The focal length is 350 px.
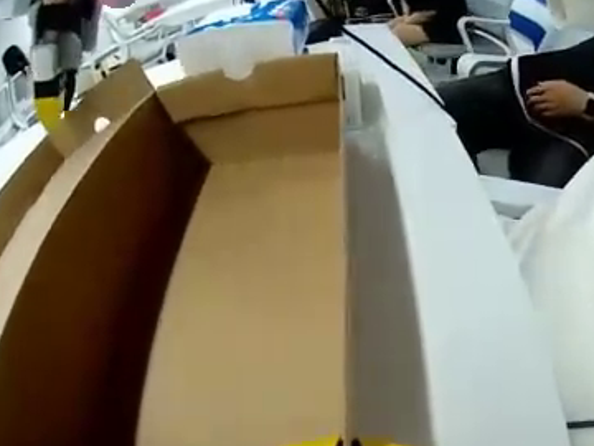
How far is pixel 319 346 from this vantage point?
17.6cm

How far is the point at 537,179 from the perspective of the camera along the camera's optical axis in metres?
0.61

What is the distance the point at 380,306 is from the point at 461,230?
0.08 meters

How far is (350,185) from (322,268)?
0.08 meters

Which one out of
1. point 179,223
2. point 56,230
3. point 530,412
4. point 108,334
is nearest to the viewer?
point 530,412

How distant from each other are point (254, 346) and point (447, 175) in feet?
0.64

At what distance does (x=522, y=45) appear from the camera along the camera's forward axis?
1.00 meters

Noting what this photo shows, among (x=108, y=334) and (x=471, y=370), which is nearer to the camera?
(x=471, y=370)

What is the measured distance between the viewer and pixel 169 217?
0.27 m

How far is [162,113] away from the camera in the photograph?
0.27 meters

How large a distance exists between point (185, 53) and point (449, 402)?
1.015 ft

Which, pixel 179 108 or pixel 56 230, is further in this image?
pixel 179 108

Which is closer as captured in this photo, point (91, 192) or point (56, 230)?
point (56, 230)

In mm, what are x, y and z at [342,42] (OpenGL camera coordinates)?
(68, 319, -546)

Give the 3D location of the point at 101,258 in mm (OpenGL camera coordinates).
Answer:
(-124, -17, -194)

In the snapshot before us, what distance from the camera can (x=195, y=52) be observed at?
0.26m

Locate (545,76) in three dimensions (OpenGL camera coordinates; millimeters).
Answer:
(591, 404, -653)

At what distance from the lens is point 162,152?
272 millimetres

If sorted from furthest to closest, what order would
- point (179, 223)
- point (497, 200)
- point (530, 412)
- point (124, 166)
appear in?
point (497, 200) > point (179, 223) > point (124, 166) > point (530, 412)

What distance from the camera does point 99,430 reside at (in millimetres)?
152

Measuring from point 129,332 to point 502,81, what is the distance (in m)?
0.95

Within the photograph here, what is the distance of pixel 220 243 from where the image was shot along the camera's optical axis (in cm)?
24.4

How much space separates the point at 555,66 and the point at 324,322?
88.6 centimetres
